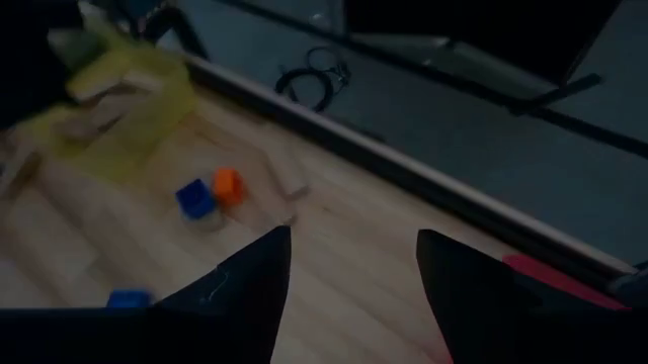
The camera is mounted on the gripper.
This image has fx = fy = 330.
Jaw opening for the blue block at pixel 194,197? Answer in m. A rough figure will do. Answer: approx. 0.04 meters
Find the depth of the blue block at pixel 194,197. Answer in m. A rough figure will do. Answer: approx. 0.35 meters
